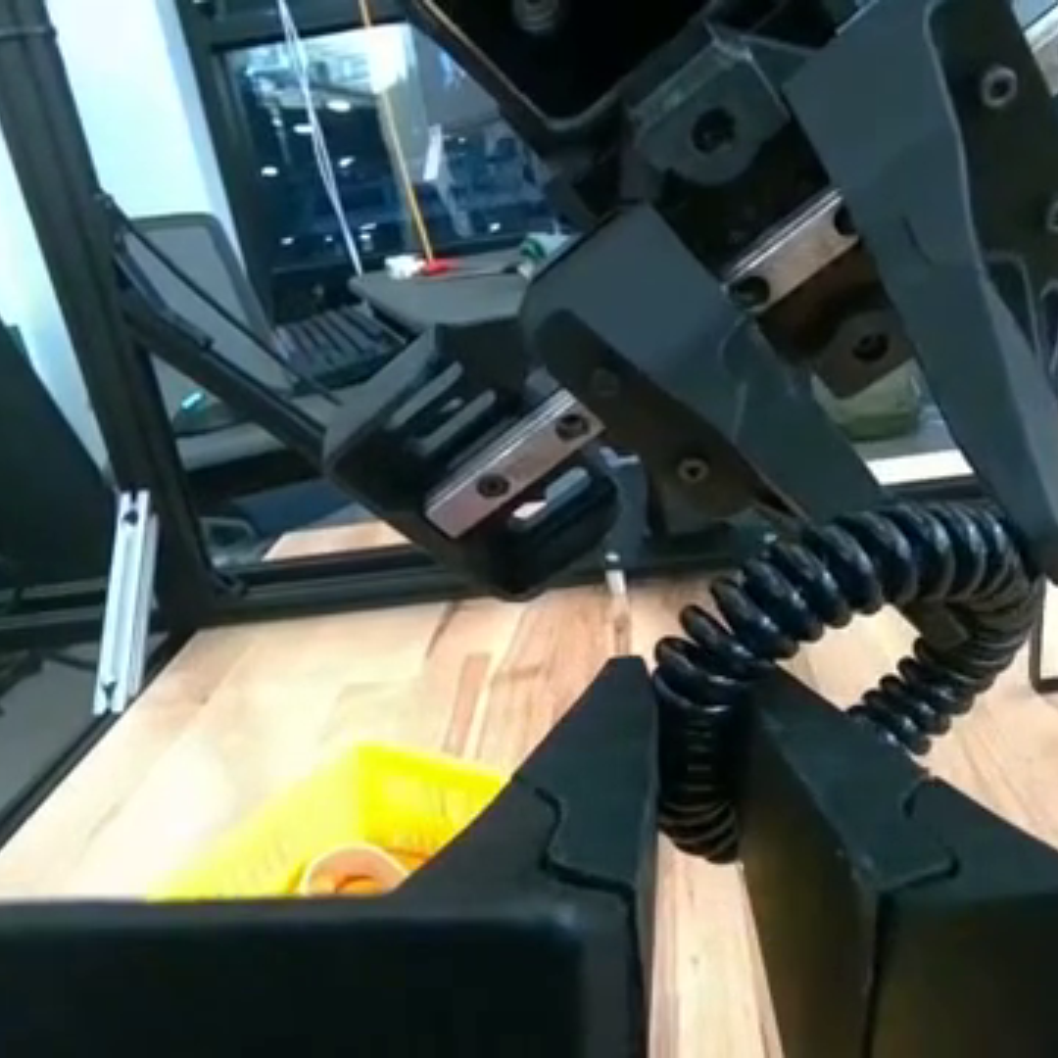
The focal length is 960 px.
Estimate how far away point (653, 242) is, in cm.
13.8
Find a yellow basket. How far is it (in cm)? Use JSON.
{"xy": [395, 797], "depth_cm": 40.0}
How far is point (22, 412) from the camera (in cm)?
303.1
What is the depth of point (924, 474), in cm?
74.3
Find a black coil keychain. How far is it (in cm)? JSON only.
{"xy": [909, 556], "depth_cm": 9.1}
